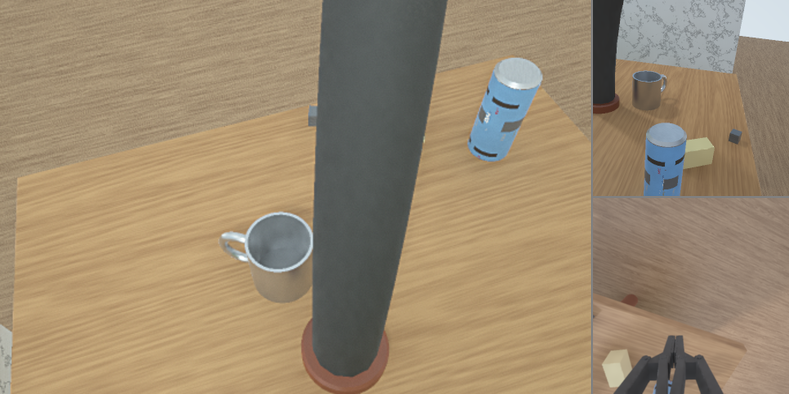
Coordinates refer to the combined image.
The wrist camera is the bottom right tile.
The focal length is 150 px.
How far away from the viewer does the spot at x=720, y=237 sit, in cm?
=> The spot at x=720, y=237 sits about 97.6 centimeters away.
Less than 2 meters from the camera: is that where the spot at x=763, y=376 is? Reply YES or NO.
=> YES.
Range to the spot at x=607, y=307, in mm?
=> About 291 millimeters from the camera.
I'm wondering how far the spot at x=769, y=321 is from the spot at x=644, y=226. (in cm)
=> 115.1 centimeters or so.
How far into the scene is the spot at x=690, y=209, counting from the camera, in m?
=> About 0.916 meters.
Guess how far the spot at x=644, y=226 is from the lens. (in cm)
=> The spot at x=644, y=226 sits about 93.9 centimeters away.
